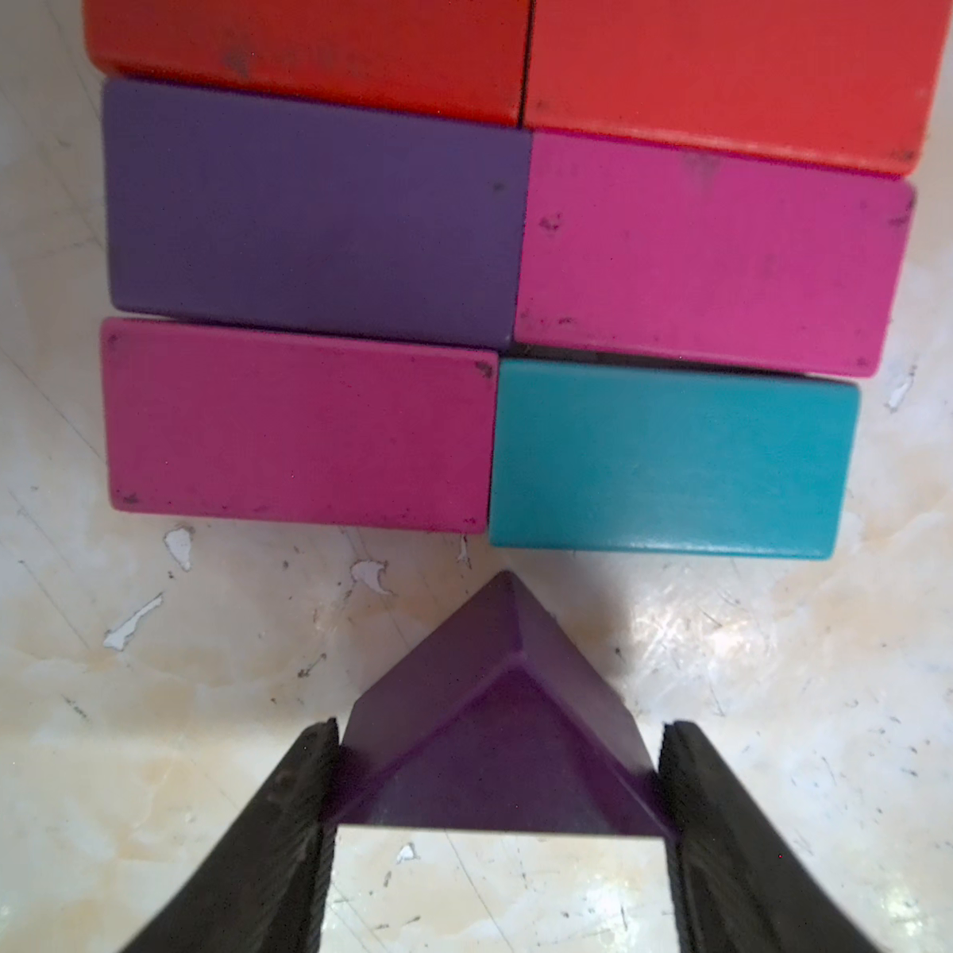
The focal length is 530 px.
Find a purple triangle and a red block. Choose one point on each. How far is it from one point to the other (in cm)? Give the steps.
Purple triangle: at (493, 736), depth ≈ 7.6 cm
Red block: at (434, 57), depth ≈ 7.2 cm
Difference across the image ≈ 8.8 cm
Depth difference = 7.6 − 7.2 = 0.4 cm
Straight-line distance = √(difference across the image² + depth difference²) = √(8.8² + 0.4²) = 8.8 cm
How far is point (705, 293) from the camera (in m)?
0.080
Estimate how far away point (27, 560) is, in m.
0.098
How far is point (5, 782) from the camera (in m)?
0.108
